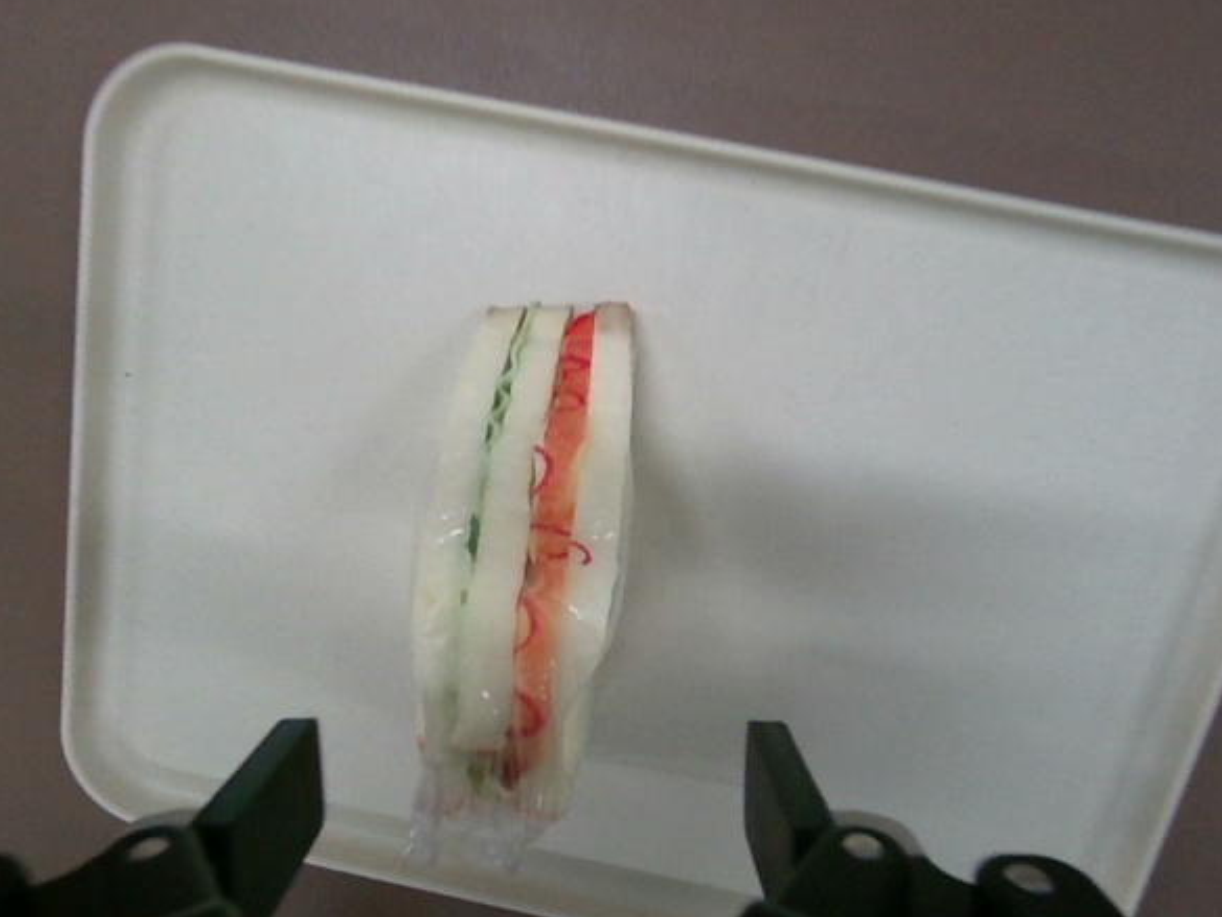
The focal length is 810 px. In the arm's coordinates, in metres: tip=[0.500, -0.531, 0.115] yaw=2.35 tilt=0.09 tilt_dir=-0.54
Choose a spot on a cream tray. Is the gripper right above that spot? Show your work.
Cream tray: pixel (928, 449)
Where the gripper would land: (555, 688)
Offset right in the image ≈ 0.107 m
Offset up in the image ≈ 0.043 m
Image right, in the arm's axes = (cos(yaw), sin(yaw)) = (cos(2.35), sin(2.35)) = (-0.703, 0.711)
Image up, in the arm's axes = (-sin(yaw), cos(yaw)) = (-0.711, -0.703)
Move = offset right · image right + offset up · image up = 0.107 · (-0.703, 0.711) + 0.043 · (-0.711, -0.703) = (-0.106, 0.046) m
Goal = tip + move = (0.500, -0.531) + (-0.106, 0.046) = (0.394, -0.485) m
Distance to move = √((-0.106)² + 0.046²) = 0.116 m
Lined up (within 0.02 m)? 0.116 ≥ 0.02, so no
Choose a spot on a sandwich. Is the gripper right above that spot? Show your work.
Sandwich: pixel (534, 574)
Where the gripper would land: (555, 688)
Offset right in the image ≈ -0.005 m
Offset up in the image ≈ 0.025 m
Image right, in the arm's axes = (cos(yaw), sin(yaw)) = (cos(2.35), sin(2.35)) = (-0.703, 0.711)
Image up, in the arm's axes = (-sin(yaw), cos(yaw)) = (-0.711, -0.703)
Move = offset right · image right + offset up · image up = -0.005 · (-0.703, 0.711) + 0.025 · (-0.711, -0.703) = (-0.014, -0.021) m
Goal = tip + move = (0.500, -0.531) + (-0.014, -0.021) = (0.486, -0.552) m
Distance to move = √((-0.014)² + (-0.021)²) = 0.025 m
Lined up (within 0.02 m)? 0.025 ≥ 0.02, so no
